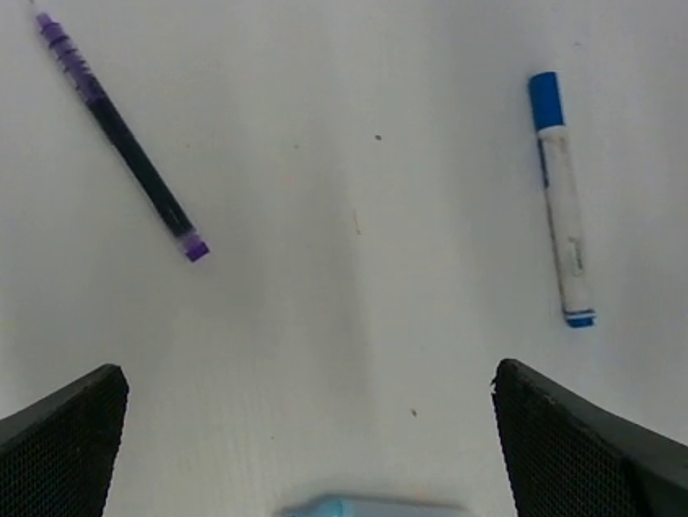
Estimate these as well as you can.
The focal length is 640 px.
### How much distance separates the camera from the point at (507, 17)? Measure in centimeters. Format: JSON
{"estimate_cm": 37.3}

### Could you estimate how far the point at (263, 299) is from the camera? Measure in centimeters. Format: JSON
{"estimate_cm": 28.4}

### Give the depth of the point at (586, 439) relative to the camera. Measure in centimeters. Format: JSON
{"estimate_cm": 9.8}

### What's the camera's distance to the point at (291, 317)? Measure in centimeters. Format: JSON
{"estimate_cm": 28.9}

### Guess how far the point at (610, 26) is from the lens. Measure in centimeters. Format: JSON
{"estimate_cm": 41.3}

